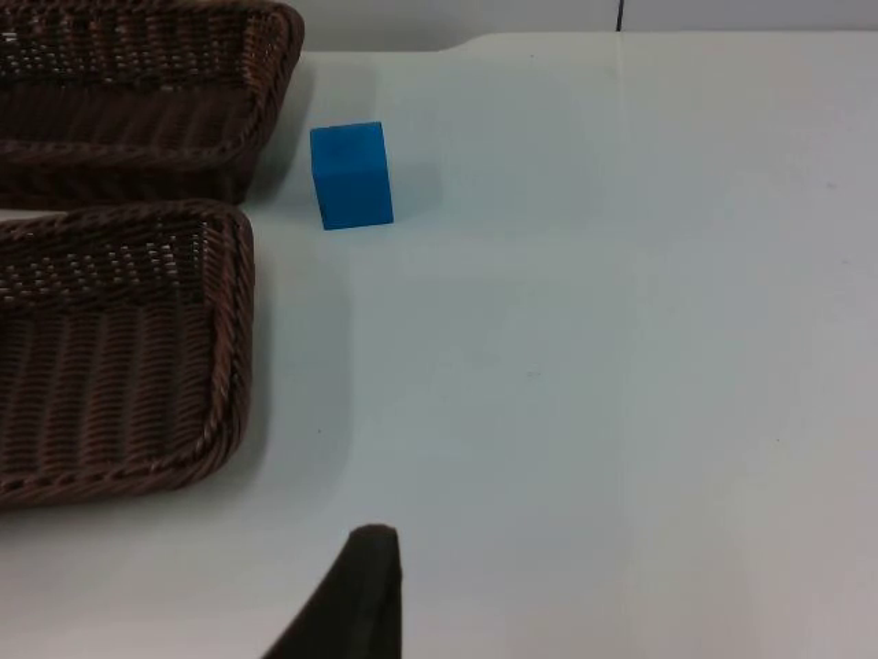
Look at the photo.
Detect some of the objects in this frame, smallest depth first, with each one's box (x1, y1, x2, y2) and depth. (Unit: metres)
- brown wicker basket: [0, 202, 254, 507]; 0.506 m
- blue cube: [310, 122, 394, 231]; 0.542 m
- brown wicker basket: [0, 0, 303, 209]; 0.657 m

